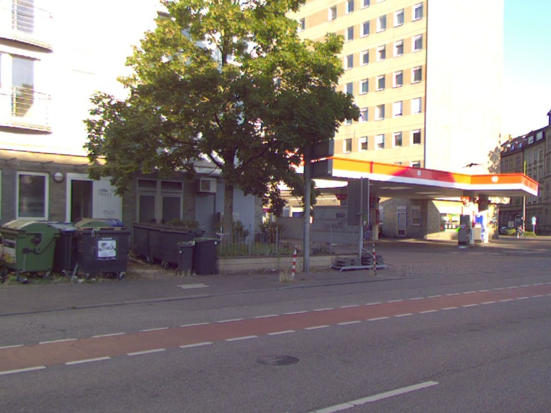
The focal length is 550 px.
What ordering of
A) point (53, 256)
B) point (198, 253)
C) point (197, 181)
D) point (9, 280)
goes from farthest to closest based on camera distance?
point (197, 181) > point (198, 253) > point (53, 256) > point (9, 280)

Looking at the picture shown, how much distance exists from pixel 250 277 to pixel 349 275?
3178 mm

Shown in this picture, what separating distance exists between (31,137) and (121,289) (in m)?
8.97

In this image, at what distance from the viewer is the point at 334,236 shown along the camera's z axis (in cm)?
2125

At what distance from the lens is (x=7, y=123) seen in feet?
60.3

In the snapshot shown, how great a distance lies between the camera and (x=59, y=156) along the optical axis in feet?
65.4

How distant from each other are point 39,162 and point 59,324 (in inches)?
469

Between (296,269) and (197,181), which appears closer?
(296,269)

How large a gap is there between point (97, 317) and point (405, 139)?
43.8 metres

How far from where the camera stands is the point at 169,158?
20.6 m

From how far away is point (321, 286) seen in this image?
46.9 feet

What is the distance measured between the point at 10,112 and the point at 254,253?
9.56m

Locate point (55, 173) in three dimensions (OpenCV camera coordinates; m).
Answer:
(-7.68, -1.10, 19.69)

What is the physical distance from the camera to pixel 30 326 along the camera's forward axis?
28.5 ft

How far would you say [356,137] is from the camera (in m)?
54.6

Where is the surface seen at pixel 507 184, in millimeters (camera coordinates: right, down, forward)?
(14237, -1287, 32934)

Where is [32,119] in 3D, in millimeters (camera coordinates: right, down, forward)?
(-8334, -2843, 19372)

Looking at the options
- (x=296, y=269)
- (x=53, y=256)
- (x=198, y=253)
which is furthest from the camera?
(x=296, y=269)

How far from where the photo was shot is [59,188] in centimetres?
1989

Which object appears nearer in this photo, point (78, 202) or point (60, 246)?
point (60, 246)

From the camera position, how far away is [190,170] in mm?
20274

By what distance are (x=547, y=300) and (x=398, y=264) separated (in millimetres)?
8931

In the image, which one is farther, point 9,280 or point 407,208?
point 407,208
